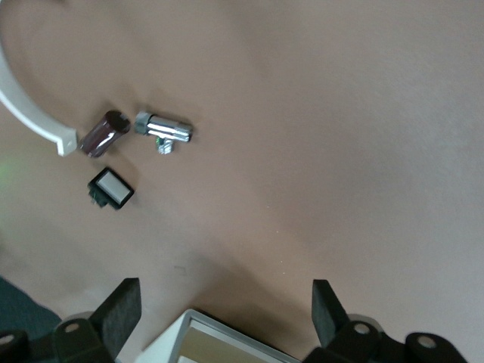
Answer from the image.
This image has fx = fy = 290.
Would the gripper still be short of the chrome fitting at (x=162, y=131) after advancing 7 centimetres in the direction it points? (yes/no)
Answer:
yes
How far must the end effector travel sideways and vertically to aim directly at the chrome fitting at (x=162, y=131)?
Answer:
left by 7.5 centimetres, then up by 10.5 centimetres
